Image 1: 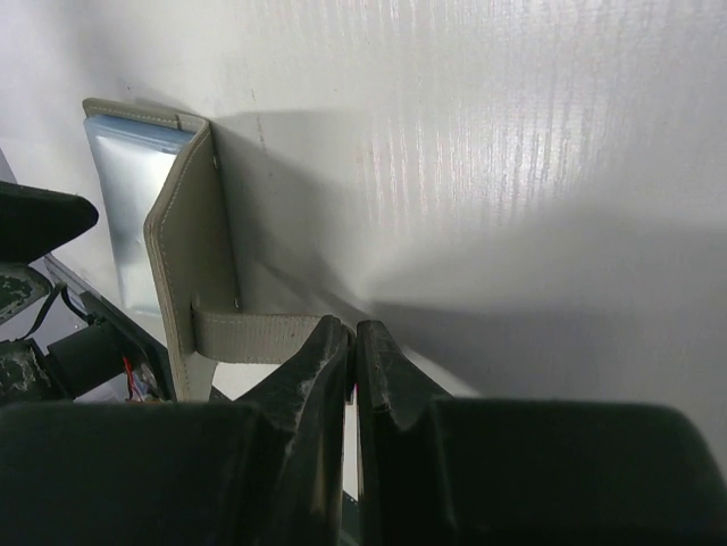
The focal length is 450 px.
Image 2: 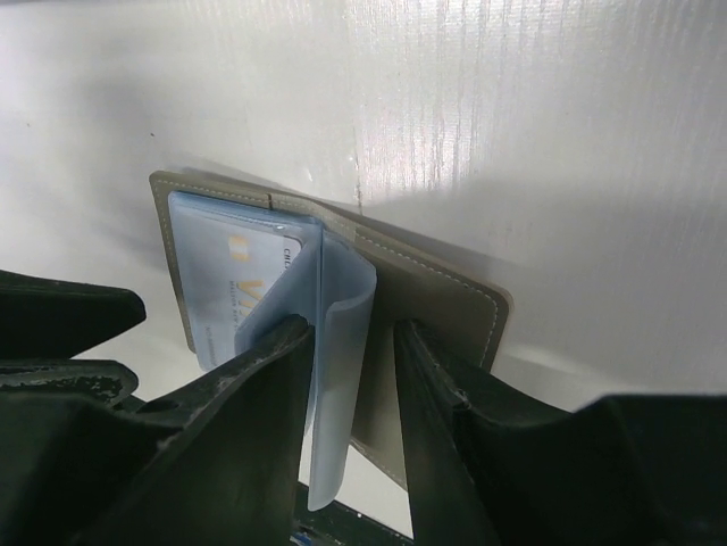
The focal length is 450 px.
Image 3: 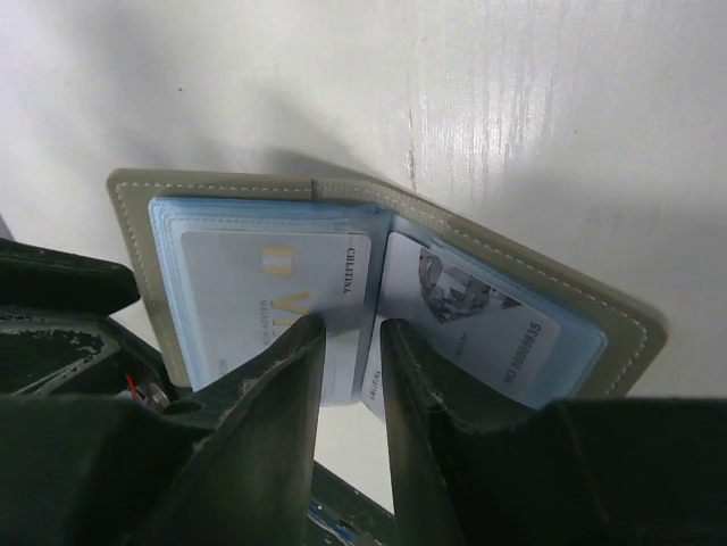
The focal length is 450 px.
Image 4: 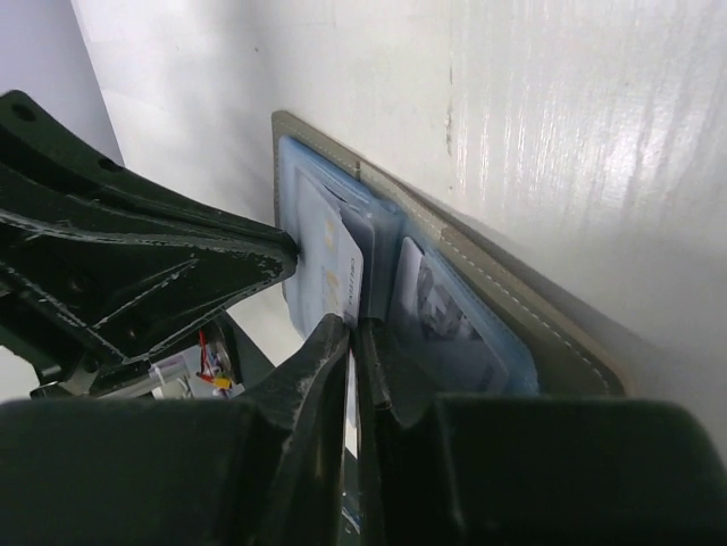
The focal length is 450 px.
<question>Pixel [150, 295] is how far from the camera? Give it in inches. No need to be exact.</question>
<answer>roughly 7 in</answer>
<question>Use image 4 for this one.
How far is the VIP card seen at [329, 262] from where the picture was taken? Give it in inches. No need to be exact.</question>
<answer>roughly 6 in</answer>
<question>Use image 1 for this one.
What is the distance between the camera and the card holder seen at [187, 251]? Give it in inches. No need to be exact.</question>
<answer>roughly 6 in</answer>
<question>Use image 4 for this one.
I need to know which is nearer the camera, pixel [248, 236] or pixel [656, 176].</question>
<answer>pixel [656, 176]</answer>
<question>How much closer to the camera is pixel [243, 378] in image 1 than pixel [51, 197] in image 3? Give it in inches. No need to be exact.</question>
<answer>3 in</answer>
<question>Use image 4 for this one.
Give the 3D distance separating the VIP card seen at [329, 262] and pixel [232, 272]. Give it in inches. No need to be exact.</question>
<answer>roughly 2 in</answer>
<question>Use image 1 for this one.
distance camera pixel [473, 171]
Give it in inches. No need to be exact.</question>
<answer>roughly 4 in</answer>
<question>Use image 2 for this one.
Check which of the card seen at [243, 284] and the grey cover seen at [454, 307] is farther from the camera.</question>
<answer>the card</answer>
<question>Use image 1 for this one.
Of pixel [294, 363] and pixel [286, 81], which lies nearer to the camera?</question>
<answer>pixel [294, 363]</answer>
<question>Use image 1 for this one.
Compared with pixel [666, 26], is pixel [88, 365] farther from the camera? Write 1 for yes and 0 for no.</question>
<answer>1</answer>
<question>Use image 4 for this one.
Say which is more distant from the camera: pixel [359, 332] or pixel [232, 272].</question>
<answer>pixel [232, 272]</answer>
